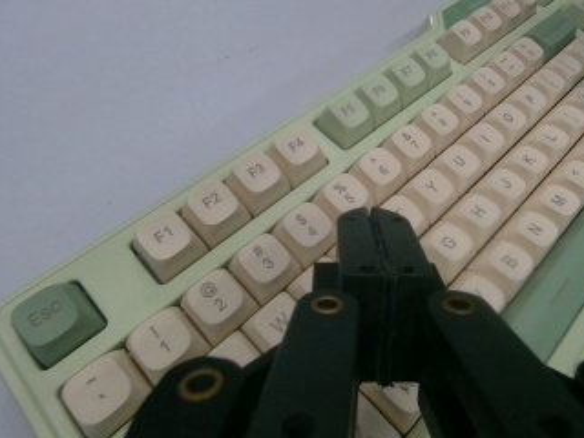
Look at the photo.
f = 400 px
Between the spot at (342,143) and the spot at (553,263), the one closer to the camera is the spot at (553,263).
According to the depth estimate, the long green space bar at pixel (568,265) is 5 inches from the camera.
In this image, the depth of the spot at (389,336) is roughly 3 inches.
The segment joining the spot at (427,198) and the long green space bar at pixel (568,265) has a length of 2 inches.
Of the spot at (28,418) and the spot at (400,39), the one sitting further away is the spot at (400,39).
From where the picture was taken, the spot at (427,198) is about 6 inches away.
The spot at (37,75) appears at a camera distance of 9 inches.
